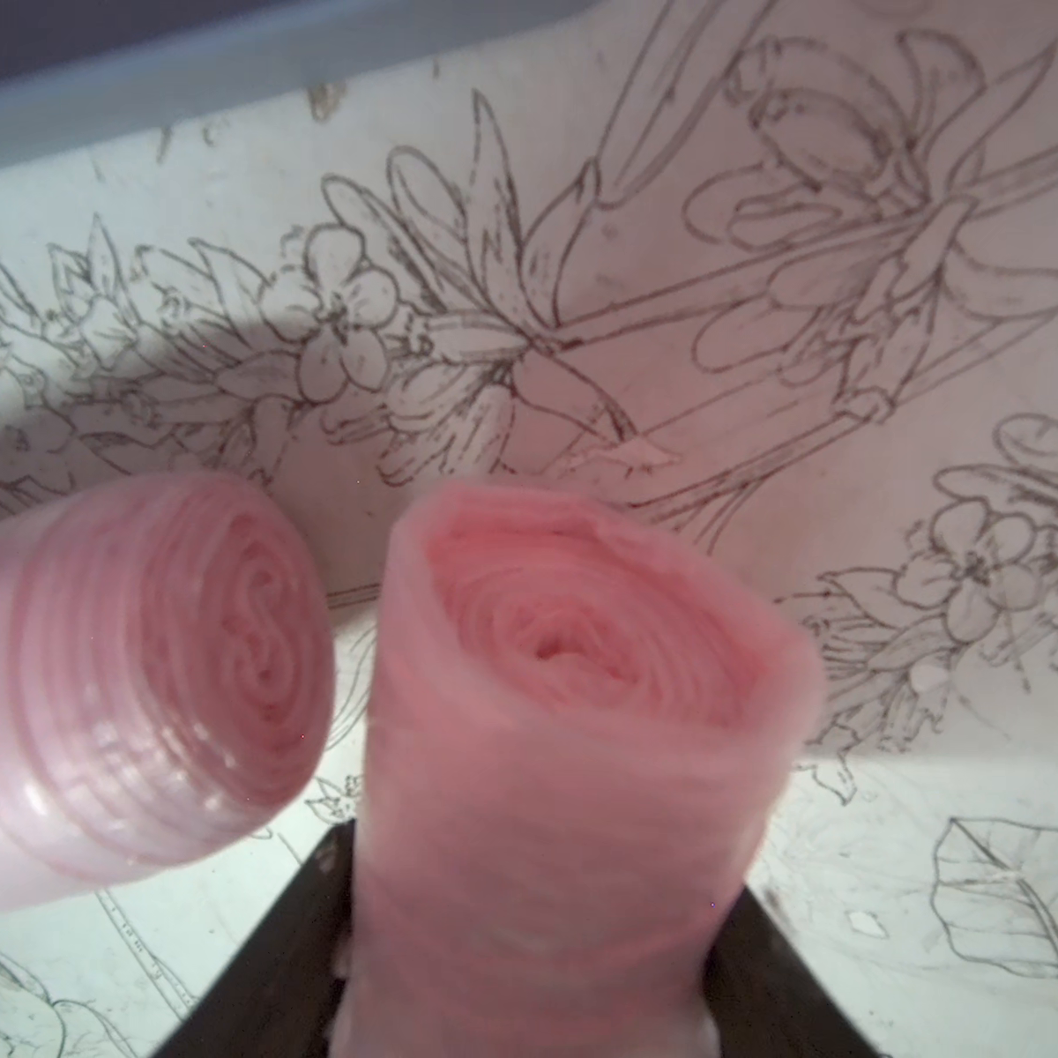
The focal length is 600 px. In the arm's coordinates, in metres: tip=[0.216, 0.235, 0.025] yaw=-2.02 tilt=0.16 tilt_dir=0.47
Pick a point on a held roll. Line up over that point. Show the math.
Held roll: at (47, 697)
Going straight down, the gripper lands at: (531, 760)
Error right in the picture ~ -0.047 m
Error up in the picture ~ 0.043 m
Picture right, in the arm's axes = (cos(yaw), sin(yaw)) = (cos(-2.02), sin(-2.02)) = (-0.434, -0.901)
Picture up, in the arm's axes = (-sin(yaw), cos(yaw)) = (0.901, -0.434)
Move = error right * picture right + error up * picture up = -0.047 * (-0.434, -0.901) + 0.043 * (0.901, -0.434) = (0.059, 0.024) m
Target = tip + move = (0.216, 0.235) + (0.059, 0.024) = (0.275, 0.259) m
Distance to move = sqrt(0.059**2 + 0.024**2) = 0.064 m
Lined up already (within 0.02 m)? 0.064 >= 0.02, so no
